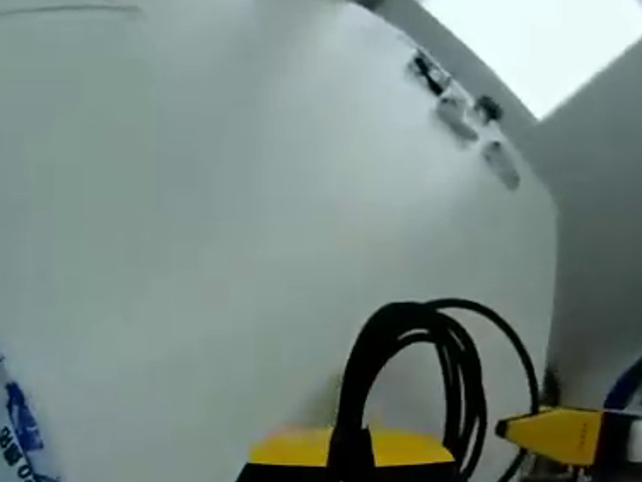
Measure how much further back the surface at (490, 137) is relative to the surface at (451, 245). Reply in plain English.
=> Measured from the camera, the surface at (490, 137) sits behind the surface at (451, 245) by 68.9 centimetres.
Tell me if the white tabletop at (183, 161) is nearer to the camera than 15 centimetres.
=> nope
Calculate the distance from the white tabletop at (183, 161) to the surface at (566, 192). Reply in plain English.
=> The 3D distance between the white tabletop at (183, 161) and the surface at (566, 192) comes to 221.1 centimetres.
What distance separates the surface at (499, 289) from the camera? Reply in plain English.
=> The z-distance from the camera to the surface at (499, 289) is 37.9 centimetres.
